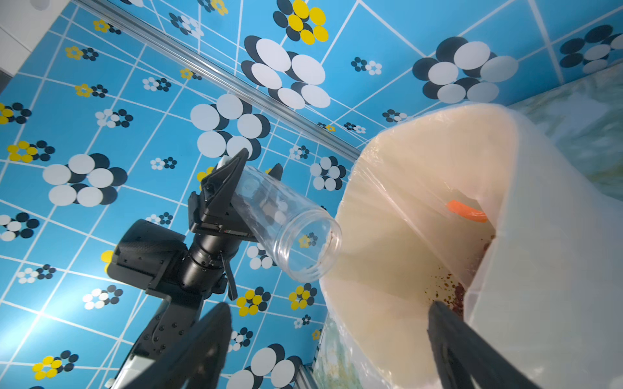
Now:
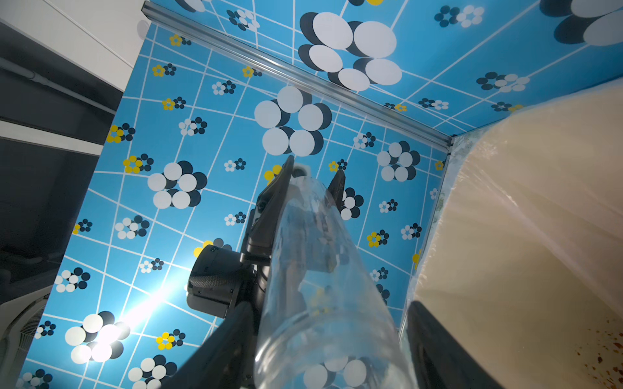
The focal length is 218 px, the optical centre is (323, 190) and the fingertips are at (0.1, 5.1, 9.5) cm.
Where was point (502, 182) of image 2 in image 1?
[378, 175]
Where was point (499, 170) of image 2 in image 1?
[376, 167]
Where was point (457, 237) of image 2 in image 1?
[353, 214]
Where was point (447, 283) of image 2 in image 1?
[348, 247]
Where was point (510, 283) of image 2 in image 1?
[386, 245]
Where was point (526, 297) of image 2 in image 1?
[395, 255]
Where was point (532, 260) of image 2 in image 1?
[398, 229]
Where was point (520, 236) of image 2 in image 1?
[390, 212]
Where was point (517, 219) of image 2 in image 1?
[386, 200]
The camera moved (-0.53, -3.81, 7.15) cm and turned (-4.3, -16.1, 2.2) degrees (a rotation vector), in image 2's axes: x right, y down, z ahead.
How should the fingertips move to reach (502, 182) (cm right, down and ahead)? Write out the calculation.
In image 1: (378, 175)
Lens distortion: small
Corrected for the turn = (378, 175) rotated by (4.3, 16.1, -2.2) degrees = (450, 152)
Parallax in x = 450 − 502 = -52 px
Pixels from centre = 450 − 323 = 127 px
Depth = (focal length × move right − pixels from centre × move ahead) / parallax = (218 × (-0.53) − 127 × 7.15) / (-52) = (-115.54 − 908.05) / (-52) = -1023.59 / (-52) = 19.7 cm
Right of the camera = (x − centre x) × depth / focal length = (502 − 323) × 19.7 / 218 = 16.2 cm
Down from the camera = (y − centre y) × depth / focal length = (182 − 190) × 19.7 / 218 = -0.7 cm
Offset = (right, down, depth) − fingertips = (16.2, -0.7, 19.7) − (0.1, 5.1, 9.5) = (16.1, -5.8, 10.2) cm
Would closing now pinch that exact spot? no
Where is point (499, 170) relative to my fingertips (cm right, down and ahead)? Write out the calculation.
In image 1: (376, 167)
Lens distortion: small
Corrected for the turn = (376, 167) rotated by (4.3, 16.1, -2.2) degrees = (447, 143)
Parallax in x = 447 − 499 = -52 px
Pixels from centre = 447 − 323 = 124 px
Depth = (focal length × move right − pixels from centre × move ahead) / parallax = (218 × (-0.53) − 124 × 7.15) / (-52) = (-115.54 − 886.6) / (-52) = -1002.14 / (-52) = 19.3 cm
Right of the camera = (x − centre x) × depth / focal length = (499 − 323) × 19.3 / 218 = 15.6 cm
Down from the camera = (y − centre y) × depth / focal length = (170 − 190) × 19.3 / 218 = -1.8 cm
Offset = (right, down, depth) − fingertips = (15.6, -1.8, 19.3) − (0.1, 5.1, 9.5) = (15.5, -6.9, 9.8) cm
Would closing now pinch that exact spot? no
